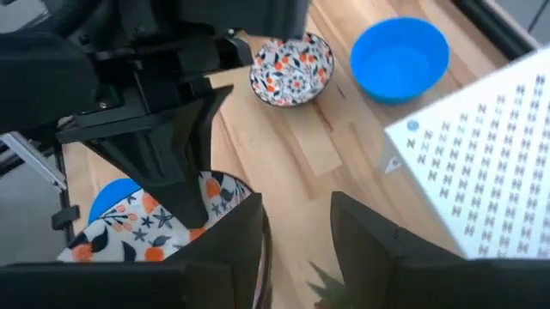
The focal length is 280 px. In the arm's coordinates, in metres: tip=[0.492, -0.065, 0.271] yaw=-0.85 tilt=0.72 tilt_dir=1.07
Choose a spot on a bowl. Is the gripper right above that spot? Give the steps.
Bowl: pixel (157, 232)
Where the gripper would land: (343, 233)
Error right in the picture ≈ -0.092 m
Error up in the picture ≈ -0.009 m
Picture right, in the arm's axes = (cos(yaw), sin(yaw)) = (cos(-0.85), sin(-0.85)) = (0.660, -0.751)
Picture up, in the arm's axes = (-sin(yaw), cos(yaw)) = (0.751, 0.660)
Move = error right × picture right + error up × picture up = -0.092 × (0.660, -0.751) + (-0.009) × (0.751, 0.660) = (-0.067, 0.063) m
Goal = tip + move = (0.492, -0.065) + (-0.067, 0.063) = (0.425, -0.002) m
Length of the move = √((-0.067)² + 0.063²) = 0.092 m
Lined up (within 0.02 m)? 0.092 ≥ 0.02, so no
